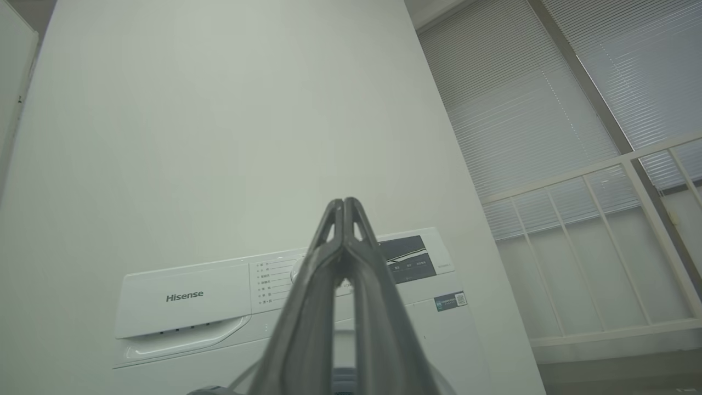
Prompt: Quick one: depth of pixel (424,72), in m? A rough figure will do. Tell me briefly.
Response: It's roughly 1.6 meters from the lens.

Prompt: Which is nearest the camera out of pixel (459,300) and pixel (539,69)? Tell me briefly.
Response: That would be pixel (459,300).

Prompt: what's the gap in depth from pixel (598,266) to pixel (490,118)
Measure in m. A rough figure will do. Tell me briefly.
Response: Pixel (490,118) is 0.4 meters farther back.

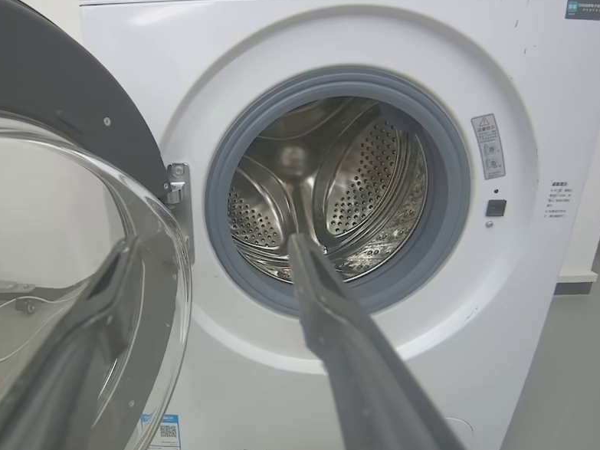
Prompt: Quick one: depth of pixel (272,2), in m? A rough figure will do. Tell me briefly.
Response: It's roughly 0.4 meters from the lens.

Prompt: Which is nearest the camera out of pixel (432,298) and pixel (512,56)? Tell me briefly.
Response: That would be pixel (512,56).

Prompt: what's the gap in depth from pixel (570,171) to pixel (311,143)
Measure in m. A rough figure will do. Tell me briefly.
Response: Pixel (311,143) is 0.3 meters farther back.

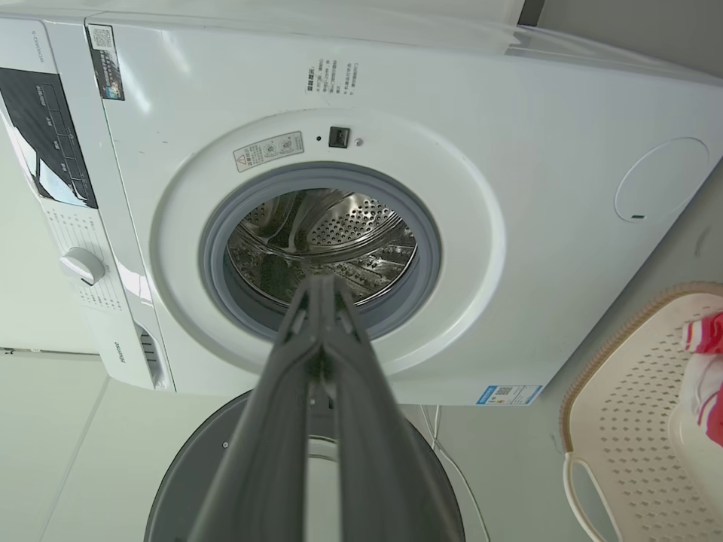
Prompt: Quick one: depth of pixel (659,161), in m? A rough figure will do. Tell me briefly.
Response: It's roughly 0.5 meters from the lens.

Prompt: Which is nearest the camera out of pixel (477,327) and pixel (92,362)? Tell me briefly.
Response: That would be pixel (477,327).

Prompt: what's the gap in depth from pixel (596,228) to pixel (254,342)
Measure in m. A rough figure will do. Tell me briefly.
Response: Pixel (254,342) is 0.1 meters farther back.

